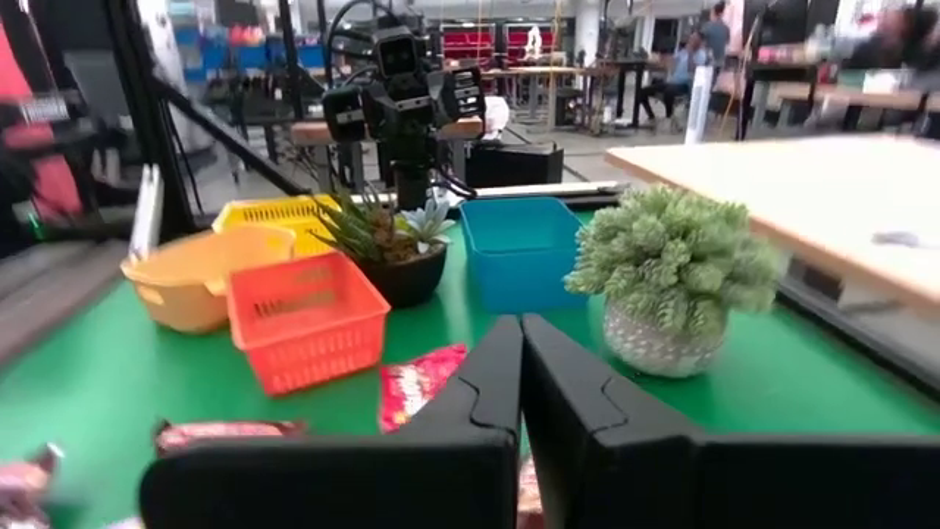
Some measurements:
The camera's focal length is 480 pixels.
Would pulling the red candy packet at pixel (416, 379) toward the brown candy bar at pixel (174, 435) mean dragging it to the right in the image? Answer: no
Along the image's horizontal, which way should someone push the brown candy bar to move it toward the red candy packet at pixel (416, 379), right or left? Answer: right
